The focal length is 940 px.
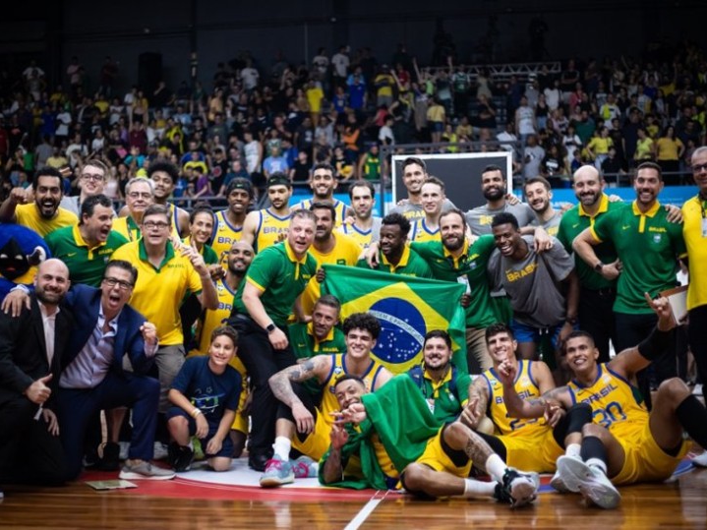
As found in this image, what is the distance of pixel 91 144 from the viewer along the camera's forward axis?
68.3ft

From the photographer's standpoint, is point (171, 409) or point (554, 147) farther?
point (554, 147)

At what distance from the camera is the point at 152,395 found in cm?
657

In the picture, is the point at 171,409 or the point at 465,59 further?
the point at 465,59

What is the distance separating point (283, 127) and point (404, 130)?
8.38 ft

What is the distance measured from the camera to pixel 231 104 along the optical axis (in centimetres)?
2180

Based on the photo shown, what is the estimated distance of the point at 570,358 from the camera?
20.3ft

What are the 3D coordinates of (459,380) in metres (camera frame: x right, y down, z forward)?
(0.75, 0.81, 6.65)

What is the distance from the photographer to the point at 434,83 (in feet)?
70.0

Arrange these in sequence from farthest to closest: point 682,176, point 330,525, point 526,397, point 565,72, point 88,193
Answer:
1. point 565,72
2. point 682,176
3. point 88,193
4. point 526,397
5. point 330,525

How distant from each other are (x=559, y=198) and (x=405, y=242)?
27.4 ft

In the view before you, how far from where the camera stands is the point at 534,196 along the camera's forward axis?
7.64 metres

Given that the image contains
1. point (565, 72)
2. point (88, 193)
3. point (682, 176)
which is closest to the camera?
point (88, 193)

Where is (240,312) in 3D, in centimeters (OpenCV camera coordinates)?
(-85, 36, 708)

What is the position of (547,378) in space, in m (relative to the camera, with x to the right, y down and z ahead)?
(1.33, 0.78, 6.48)

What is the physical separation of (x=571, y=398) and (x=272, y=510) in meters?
2.08

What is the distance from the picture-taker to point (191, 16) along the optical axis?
2583 centimetres

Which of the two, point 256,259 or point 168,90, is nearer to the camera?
point 256,259

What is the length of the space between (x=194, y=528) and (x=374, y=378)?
177cm

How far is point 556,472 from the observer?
20.4 feet

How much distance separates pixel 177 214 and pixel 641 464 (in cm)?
432

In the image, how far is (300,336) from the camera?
7.27m

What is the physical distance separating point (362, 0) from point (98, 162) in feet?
60.0
